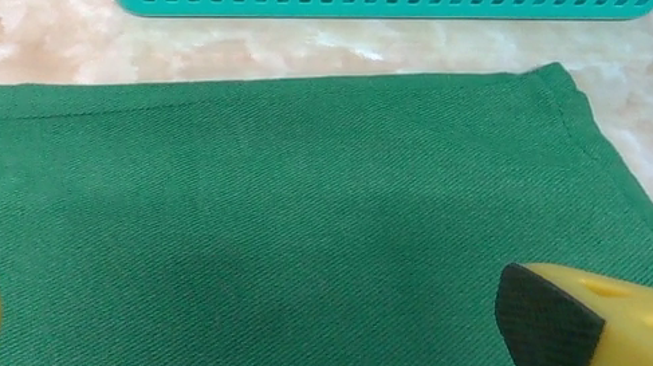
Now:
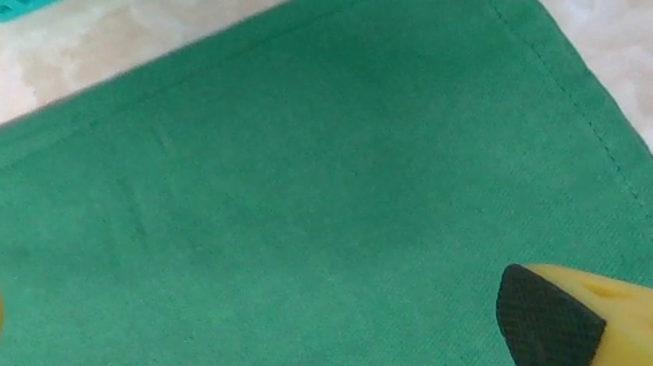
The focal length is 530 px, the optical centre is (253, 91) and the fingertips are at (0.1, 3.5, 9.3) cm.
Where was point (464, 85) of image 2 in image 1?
[534, 176]
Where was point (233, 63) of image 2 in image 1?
[328, 99]
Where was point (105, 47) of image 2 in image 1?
[214, 60]
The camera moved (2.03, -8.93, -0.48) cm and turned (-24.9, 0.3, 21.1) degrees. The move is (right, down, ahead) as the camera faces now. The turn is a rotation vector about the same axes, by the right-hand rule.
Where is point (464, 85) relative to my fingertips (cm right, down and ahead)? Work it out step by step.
Same point in image 1: (534, 176)
Lens distortion: small
Corrected for the turn = (534, 176) rotated by (24.9, -0.3, -21.1) degrees = (518, -170)
Shift in y = -170 - 85 = -255 px
Pixels from centre = -170 - 91 = -261 px
Depth = (focal length * move down - pixels from centre * move ahead) / shift = (530 * (-8.93) - (-261) * (-0.48)) / (-255) = (-4732.9 - 125.28) / (-255) = -4858.18 / (-255) = 19.1 cm
Right of the camera = (x - centre x) * depth / focal length = (464 - 253) * 19.1 / 530 = 7.6 cm
Down from the camera = (y - centre y) * depth / focal length = (85 - 91) * 19.1 / 530 = -0.2 cm
Offset = (right, down, depth) - fingertips = (7.6, -0.2, 19.1) - (0.1, 3.5, 9.3) = (7.5, -3.7, 9.8) cm
If I closed now, would that point be between the fingertips? no
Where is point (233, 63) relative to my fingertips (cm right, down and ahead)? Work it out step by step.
Same point in image 1: (328, 99)
Lens distortion: small
Corrected for the turn = (328, 99) rotated by (24.9, -0.3, -21.1) degrees = (285, -171)
Shift in y = -171 - 63 = -234 px
Pixels from centre = -171 - 91 = -262 px
Depth = (focal length * move down - pixels from centre * move ahead) / shift = (530 * (-8.93) - (-262) * (-0.48)) / (-234) = (-4732.9 - 125.76) / (-234) = -4858.66 / (-234) = 20.8 cm
Right of the camera = (x - centre x) * depth / focal length = (233 - 253) * 20.8 / 530 = -0.8 cm
Down from the camera = (y - centre y) * depth / focal length = (63 - 91) * 20.8 / 530 = -1.1 cm
Offset = (right, down, depth) - fingertips = (-0.8, -1.1, 20.8) - (0.1, 3.5, 9.3) = (-0.9, -4.6, 11.5) cm
If I closed now, would that point be between the fingertips? no
